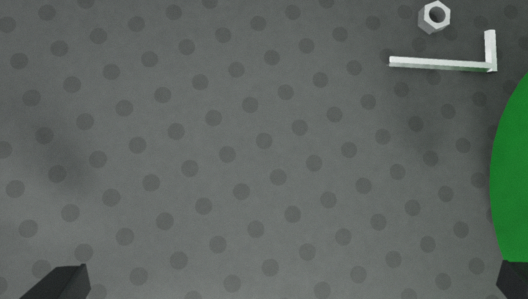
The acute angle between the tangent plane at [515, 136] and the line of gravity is 5 degrees.
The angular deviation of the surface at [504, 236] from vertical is 5 degrees.
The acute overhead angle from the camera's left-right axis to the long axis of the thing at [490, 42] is 2 degrees.
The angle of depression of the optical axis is 81 degrees.
